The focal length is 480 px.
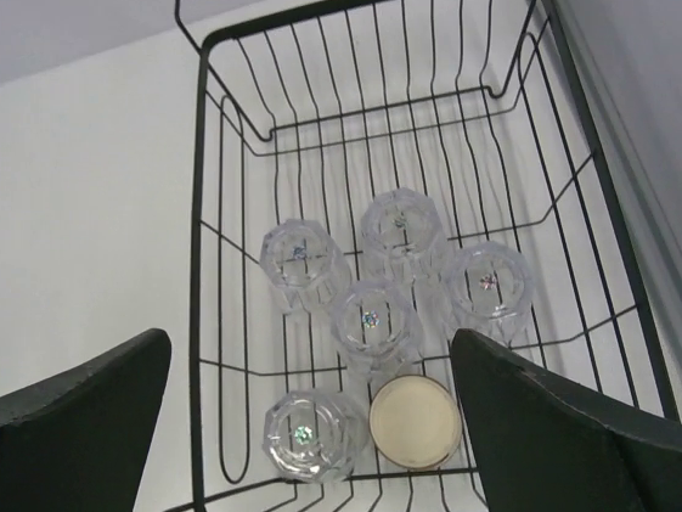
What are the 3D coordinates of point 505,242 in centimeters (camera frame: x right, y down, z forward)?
(16.4, -1.3, 48.5)

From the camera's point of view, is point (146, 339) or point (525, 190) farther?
point (525, 190)

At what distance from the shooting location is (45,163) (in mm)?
639

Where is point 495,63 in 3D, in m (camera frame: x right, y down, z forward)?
(0.175, -0.218, 0.553)

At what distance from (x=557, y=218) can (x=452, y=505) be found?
0.289 meters

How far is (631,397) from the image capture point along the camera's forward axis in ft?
1.371

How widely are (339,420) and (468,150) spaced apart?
0.326m

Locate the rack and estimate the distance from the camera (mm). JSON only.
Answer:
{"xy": [195, 293], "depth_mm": 367}

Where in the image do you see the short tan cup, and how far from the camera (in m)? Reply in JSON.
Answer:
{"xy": [416, 421], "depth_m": 0.340}

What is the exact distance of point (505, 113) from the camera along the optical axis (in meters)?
0.530

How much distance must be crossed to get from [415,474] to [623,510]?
392 millimetres

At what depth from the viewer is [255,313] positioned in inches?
20.04

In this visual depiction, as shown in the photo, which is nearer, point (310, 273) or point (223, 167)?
point (310, 273)

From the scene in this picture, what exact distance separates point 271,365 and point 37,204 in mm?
401

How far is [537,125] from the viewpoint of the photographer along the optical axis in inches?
20.41

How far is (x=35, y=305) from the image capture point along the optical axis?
563mm

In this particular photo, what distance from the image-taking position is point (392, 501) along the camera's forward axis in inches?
16.66

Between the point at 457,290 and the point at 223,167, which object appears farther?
the point at 223,167

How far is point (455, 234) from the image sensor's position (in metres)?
0.495
